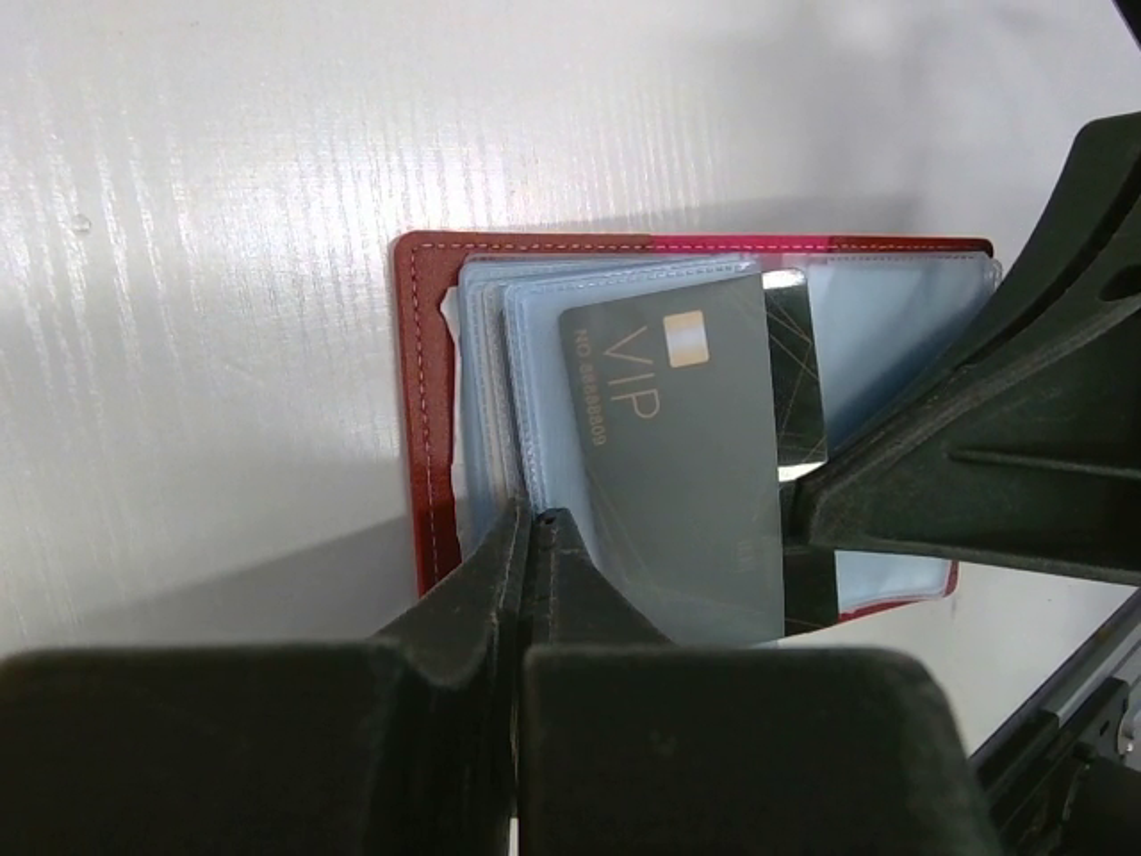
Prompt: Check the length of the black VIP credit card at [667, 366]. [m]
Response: Estimated 0.070 meters.

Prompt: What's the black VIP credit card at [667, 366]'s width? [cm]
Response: roughly 4.2 centimeters

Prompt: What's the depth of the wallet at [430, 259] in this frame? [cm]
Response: Estimated at 14.1 centimeters.

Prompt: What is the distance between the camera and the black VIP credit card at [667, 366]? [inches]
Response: 5.8 inches.

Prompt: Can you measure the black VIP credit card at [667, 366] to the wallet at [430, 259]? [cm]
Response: Looks like 5.4 centimeters.

